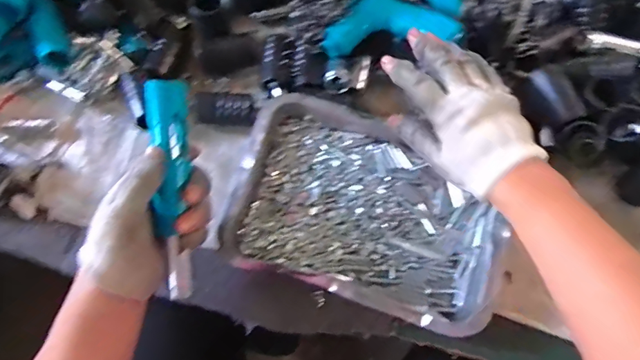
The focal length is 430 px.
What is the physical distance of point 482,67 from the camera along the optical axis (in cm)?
36.8

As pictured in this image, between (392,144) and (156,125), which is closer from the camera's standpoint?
(156,125)

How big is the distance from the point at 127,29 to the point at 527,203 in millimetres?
441

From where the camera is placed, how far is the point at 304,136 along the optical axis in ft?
1.457

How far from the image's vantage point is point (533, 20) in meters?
0.446

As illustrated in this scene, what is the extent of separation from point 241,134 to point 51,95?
0.725 ft

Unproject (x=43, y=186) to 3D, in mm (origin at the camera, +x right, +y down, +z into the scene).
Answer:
(-290, 7, 447)

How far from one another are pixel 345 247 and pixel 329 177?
0.072m

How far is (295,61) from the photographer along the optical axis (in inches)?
18.05

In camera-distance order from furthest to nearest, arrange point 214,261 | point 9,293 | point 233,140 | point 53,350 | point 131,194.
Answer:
point 9,293
point 233,140
point 214,261
point 53,350
point 131,194

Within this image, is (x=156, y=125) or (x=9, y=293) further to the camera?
(x=9, y=293)

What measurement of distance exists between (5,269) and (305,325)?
81.3cm

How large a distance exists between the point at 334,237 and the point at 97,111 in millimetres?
304

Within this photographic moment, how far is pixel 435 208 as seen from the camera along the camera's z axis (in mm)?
419

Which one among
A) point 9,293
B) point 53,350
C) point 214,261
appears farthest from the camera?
point 9,293

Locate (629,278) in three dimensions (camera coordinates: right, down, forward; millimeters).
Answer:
(215, 68, 295)

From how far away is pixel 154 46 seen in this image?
0.469 m

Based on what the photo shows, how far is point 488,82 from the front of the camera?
14.28 inches

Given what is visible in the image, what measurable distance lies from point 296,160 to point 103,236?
0.637ft

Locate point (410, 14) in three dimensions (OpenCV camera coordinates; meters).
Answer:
(0.093, -0.169, 0.436)

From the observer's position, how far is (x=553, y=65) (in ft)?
1.372

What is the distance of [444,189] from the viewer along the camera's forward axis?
1.392ft

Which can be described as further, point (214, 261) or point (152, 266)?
point (214, 261)
